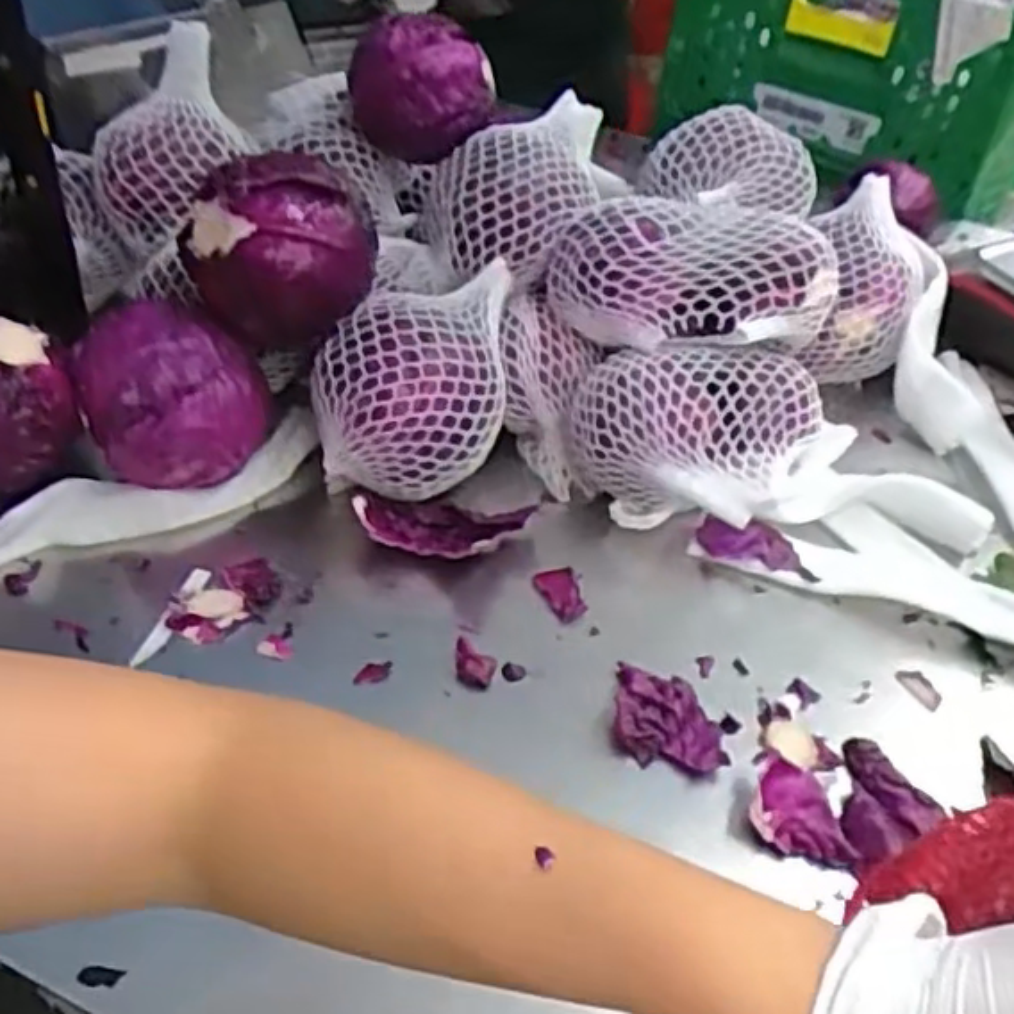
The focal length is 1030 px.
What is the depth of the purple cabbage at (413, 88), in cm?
89.6
